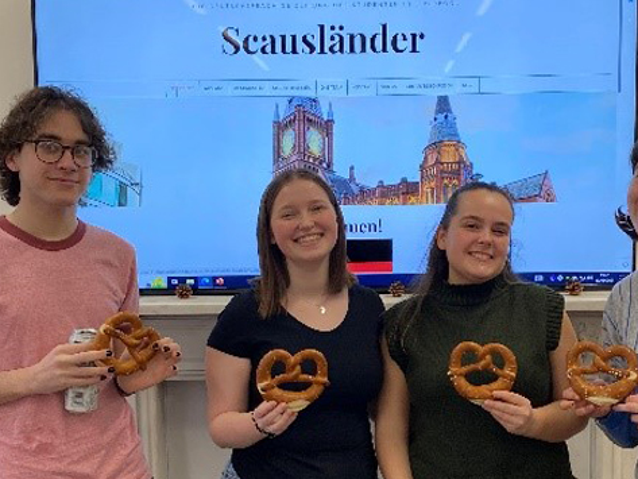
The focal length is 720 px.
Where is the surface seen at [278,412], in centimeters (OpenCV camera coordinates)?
(-9, 40, 168)

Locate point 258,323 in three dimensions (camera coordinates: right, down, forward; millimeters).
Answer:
(-153, 212, 1847)

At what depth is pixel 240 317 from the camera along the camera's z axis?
6.11ft

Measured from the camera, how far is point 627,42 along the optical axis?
8.63 feet

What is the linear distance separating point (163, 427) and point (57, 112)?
1.72 metres

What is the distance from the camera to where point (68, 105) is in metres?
1.78

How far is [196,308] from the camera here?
2.74m

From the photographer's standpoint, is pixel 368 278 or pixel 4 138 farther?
pixel 368 278

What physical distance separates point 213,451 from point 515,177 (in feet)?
5.59

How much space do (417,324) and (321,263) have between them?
0.30m

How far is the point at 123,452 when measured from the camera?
177cm

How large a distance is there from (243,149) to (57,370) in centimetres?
138

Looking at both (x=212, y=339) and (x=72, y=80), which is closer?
(x=212, y=339)

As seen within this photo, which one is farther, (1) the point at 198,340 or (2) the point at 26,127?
(1) the point at 198,340

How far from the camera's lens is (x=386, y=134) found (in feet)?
8.99

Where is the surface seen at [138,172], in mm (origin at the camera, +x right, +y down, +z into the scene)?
(-690, -258, 2815)

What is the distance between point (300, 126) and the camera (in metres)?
2.75

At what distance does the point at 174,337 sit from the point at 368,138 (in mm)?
1097

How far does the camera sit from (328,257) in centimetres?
194

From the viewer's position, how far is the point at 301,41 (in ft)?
8.94

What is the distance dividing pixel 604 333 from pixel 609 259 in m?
0.93
